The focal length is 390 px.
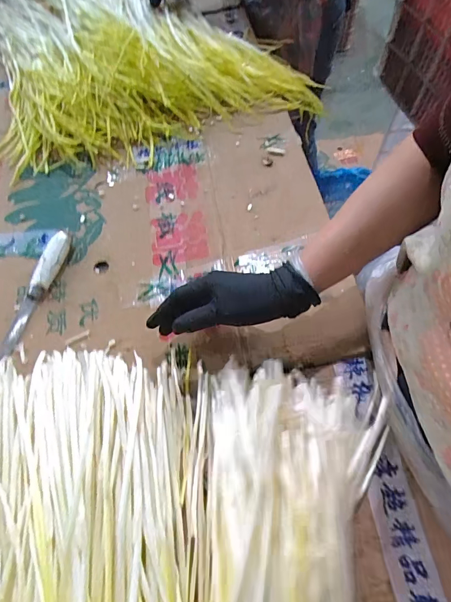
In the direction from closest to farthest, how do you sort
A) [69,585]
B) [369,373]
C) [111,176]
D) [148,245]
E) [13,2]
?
[69,585]
[369,373]
[148,245]
[111,176]
[13,2]

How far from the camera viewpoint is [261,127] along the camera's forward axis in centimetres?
61.6

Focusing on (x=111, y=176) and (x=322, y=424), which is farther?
(x=111, y=176)

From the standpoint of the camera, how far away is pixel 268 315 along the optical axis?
374 mm

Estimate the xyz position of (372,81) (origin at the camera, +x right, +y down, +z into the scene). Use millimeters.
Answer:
(768, -1149, 1989)

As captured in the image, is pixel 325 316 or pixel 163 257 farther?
pixel 163 257

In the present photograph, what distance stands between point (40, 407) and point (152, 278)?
0.645 ft

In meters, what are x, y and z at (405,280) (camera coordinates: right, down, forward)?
(0.167, -0.020, 0.364)

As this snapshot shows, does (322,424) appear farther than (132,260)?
No

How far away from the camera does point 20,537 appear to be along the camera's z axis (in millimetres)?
318

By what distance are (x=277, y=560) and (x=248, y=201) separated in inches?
16.29

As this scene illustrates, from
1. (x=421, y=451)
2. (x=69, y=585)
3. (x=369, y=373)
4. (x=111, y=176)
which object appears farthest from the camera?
(x=111, y=176)

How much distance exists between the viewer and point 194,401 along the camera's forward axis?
1.391 feet

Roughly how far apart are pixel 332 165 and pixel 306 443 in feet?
5.67

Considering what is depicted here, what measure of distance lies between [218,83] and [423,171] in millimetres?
427

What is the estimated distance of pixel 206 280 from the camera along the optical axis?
0.38m

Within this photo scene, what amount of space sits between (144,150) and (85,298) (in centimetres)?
27.3

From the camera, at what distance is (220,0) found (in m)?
0.78

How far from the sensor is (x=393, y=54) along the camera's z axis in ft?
3.21

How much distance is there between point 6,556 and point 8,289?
299mm

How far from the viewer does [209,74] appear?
0.64 meters

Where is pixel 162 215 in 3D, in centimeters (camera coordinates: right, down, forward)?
(-9.0, -12.1, 54.1)

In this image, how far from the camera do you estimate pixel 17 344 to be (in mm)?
455
